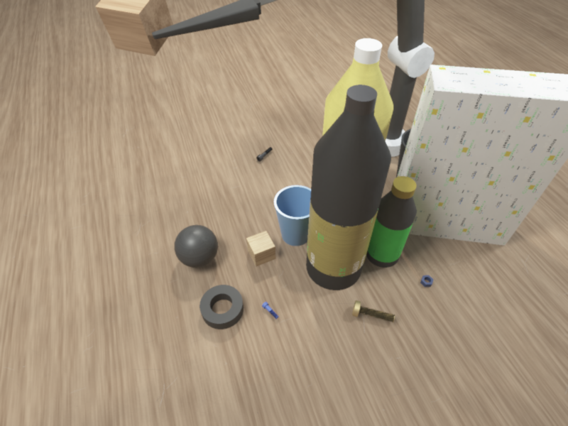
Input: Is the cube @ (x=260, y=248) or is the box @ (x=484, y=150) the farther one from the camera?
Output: The cube
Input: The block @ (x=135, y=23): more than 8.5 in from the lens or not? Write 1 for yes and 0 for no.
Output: 1
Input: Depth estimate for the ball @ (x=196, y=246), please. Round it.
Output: 23 in
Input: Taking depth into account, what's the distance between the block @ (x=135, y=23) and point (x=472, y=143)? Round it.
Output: 17 in
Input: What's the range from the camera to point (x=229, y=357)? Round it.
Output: 21 in
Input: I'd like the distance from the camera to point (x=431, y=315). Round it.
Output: 22 in
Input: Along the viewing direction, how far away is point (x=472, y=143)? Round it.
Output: 20 in
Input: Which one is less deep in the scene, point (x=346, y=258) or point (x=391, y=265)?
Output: Point (x=346, y=258)
